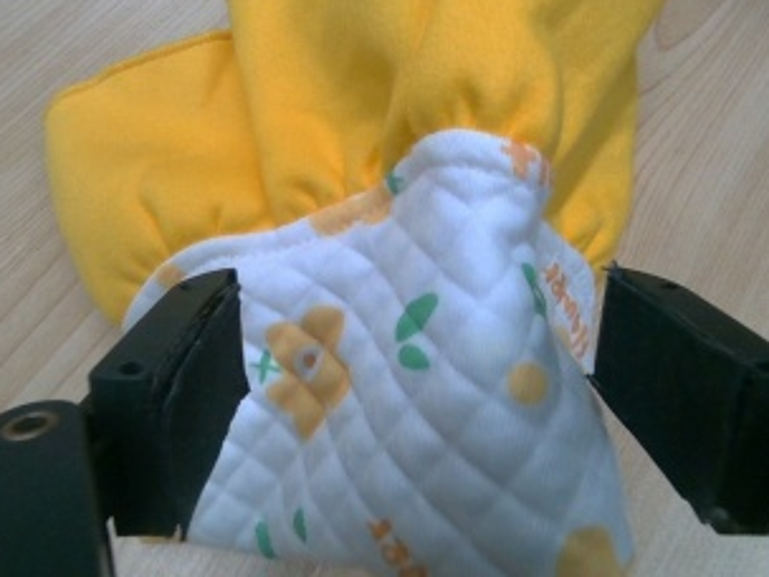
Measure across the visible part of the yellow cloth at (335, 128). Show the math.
Actual span ≈ 16.2 cm
Endpoints: (48, 160), (633, 95)
Apparent span = √((633 - 48)² + (160 - 95)²) = 589 px
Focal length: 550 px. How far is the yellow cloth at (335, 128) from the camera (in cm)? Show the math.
Distance = focal length × actual span / apparent span = 550 × 16.2 / 589 = 15.1 cm
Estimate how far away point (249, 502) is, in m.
0.135
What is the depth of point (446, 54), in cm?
9.5
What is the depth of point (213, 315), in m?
0.085
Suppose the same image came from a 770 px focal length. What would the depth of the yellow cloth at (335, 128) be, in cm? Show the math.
Distance = focal length × actual span / apparent span = 770 × 16.2 / 589 = 21.2 cm
